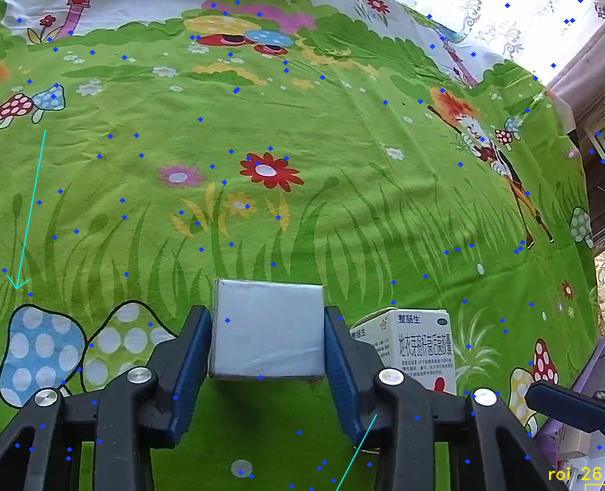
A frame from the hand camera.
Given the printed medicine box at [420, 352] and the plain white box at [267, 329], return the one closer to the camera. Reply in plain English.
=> The nearer one is the plain white box.
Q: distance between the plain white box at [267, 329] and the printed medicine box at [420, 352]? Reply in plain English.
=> approx 7.9 centimetres
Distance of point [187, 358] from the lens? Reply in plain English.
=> It's about 8.7 centimetres away.
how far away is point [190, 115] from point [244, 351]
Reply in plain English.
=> Straight line: 17.5 centimetres.
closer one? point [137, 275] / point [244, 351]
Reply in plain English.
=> point [244, 351]
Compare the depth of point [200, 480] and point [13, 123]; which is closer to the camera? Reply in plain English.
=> Point [200, 480] is in front.
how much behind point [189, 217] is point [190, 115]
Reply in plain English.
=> Point [190, 115] is farther by 3.5 centimetres.
